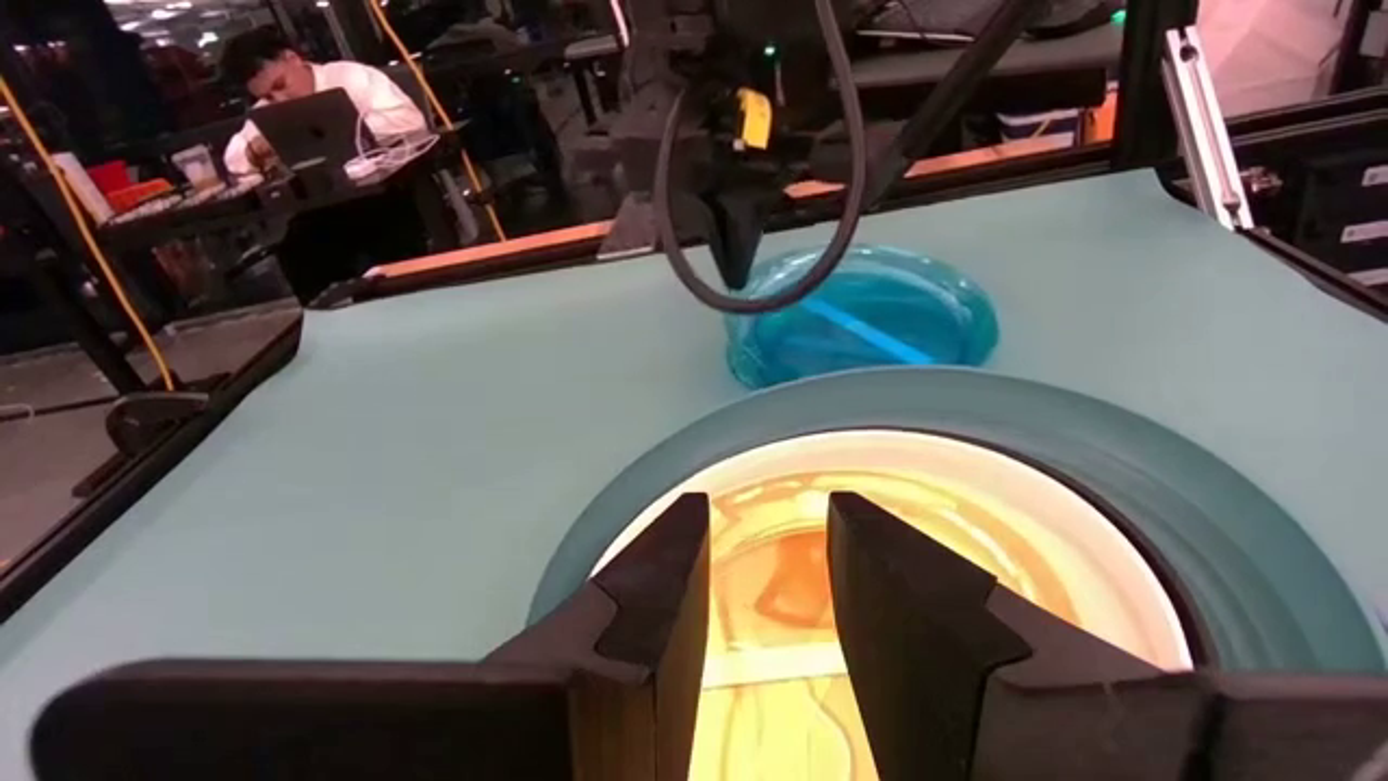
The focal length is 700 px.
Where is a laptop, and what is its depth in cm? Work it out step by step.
Location: (311, 126)
Opposite edges: (276, 153), (352, 103)
Size in the image = √((352 - 276)² + (153 - 103)²) = 91 px
True size ≈ 27.6 cm
Depth = focal length · true size / size in the image = 700 · 27.6 / 91 = 212.3 cm
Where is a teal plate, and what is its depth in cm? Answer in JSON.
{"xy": [1284, 619], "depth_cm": 20.9}
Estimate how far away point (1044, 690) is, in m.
0.052
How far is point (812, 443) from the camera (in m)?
0.286
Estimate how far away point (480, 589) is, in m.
0.334
